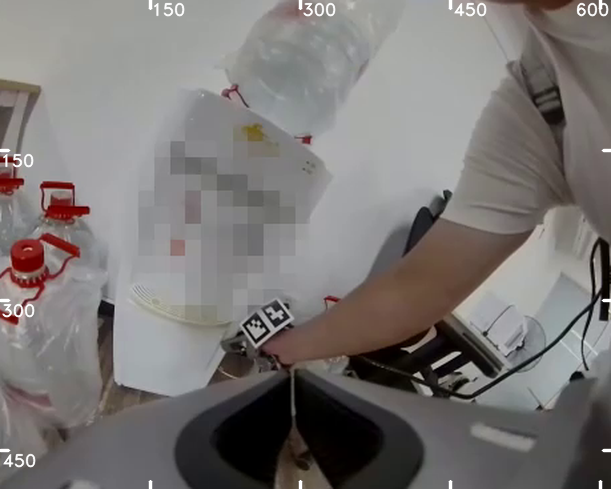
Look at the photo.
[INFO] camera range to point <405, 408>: 5.7 cm
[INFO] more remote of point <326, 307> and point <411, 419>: point <326, 307>
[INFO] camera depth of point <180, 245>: 35.3 cm
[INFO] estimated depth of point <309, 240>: 73.8 cm
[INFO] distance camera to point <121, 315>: 32.7 cm
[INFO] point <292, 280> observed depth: 78.3 cm
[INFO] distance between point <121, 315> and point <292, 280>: 58.2 cm
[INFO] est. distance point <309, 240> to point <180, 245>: 46.4 cm
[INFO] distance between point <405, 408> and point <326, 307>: 65.1 cm
